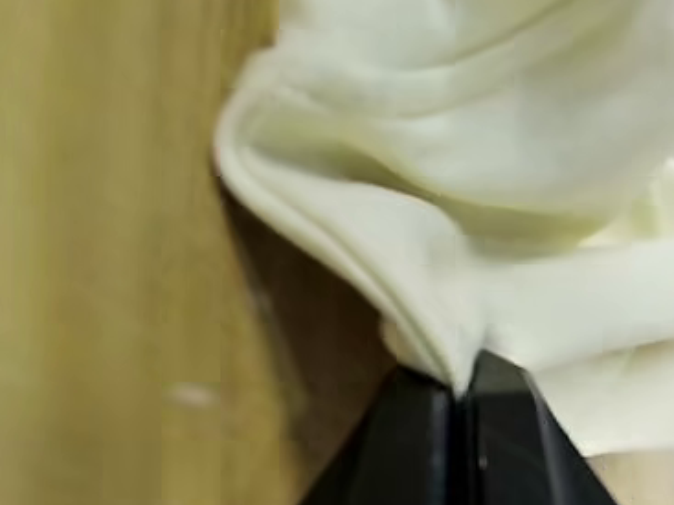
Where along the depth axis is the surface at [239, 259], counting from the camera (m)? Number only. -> 0.101
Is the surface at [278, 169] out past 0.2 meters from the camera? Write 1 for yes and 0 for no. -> 0
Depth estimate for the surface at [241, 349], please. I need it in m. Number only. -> 0.099
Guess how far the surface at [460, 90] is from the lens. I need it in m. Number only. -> 0.101
